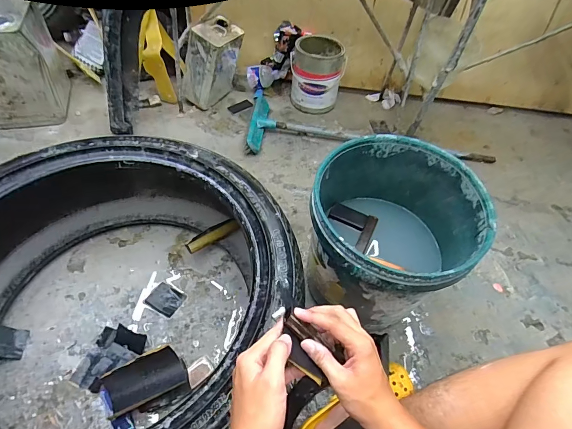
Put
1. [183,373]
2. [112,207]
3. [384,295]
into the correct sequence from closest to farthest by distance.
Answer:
[384,295], [183,373], [112,207]

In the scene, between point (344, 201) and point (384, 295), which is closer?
point (384, 295)

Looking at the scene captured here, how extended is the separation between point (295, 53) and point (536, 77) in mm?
888

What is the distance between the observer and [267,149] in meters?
1.135

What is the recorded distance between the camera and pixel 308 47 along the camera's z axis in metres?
1.186

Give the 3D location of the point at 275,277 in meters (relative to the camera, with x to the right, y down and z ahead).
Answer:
(-0.017, 0.102, 0.579)

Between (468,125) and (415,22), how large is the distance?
42.2cm

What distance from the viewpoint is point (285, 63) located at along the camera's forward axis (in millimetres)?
1258

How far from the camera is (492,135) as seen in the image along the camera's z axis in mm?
1247

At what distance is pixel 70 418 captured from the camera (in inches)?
25.58

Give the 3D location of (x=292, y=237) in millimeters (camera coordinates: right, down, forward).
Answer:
(11, 43, 647)

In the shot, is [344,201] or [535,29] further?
[535,29]

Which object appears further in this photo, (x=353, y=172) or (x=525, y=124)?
(x=525, y=124)

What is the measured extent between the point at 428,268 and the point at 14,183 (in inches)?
33.52

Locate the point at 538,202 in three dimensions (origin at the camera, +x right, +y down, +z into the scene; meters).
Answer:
(0.772, -0.036, 1.090)

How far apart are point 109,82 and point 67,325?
0.676 m

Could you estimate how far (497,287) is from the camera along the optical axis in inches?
35.21

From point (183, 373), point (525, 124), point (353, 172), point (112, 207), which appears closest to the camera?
point (183, 373)

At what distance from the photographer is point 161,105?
1.234 metres

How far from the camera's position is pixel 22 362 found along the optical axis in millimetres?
702

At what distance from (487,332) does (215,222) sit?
701 mm

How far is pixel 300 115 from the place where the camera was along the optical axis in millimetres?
1278

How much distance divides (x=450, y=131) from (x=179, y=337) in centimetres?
110.8
